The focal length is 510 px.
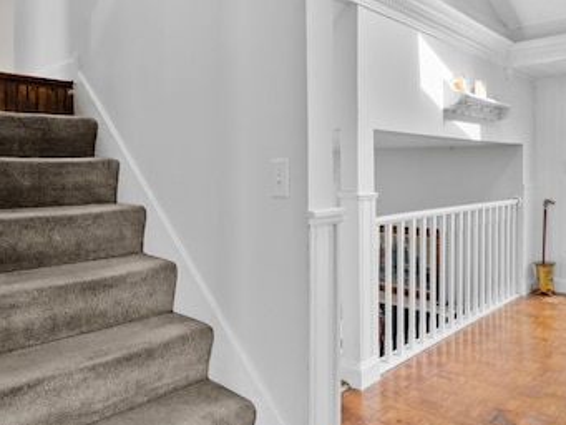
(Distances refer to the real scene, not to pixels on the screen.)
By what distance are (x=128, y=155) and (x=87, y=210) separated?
1.17 ft

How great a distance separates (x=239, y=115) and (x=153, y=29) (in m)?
0.72

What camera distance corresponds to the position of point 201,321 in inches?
77.2

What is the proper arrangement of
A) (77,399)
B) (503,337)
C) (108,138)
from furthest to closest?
(503,337), (108,138), (77,399)

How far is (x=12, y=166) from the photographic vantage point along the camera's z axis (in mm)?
2086

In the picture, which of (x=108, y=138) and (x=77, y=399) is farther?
(x=108, y=138)

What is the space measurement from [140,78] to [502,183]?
361cm

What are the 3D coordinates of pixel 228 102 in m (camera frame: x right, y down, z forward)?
(-0.19, -0.40, 1.81)

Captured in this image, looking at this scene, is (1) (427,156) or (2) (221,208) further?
(1) (427,156)

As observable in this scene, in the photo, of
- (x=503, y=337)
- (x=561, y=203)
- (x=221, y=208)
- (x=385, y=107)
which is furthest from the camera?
(x=561, y=203)

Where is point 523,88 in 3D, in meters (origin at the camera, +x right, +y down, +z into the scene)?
(2.30, -1.18, 4.52)

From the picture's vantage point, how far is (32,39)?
3.25m

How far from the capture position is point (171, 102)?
208 centimetres

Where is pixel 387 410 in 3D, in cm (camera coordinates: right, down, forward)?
(53, 98, 257)

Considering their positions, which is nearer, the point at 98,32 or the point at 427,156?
the point at 98,32

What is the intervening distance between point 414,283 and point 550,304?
1816 mm

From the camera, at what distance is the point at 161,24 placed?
2.11m

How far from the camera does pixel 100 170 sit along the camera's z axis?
2334 mm

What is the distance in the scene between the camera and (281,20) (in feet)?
5.20

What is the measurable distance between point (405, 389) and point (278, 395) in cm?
132

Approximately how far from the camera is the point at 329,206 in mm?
1624

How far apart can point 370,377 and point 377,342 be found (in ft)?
0.65

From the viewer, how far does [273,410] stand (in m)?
1.73
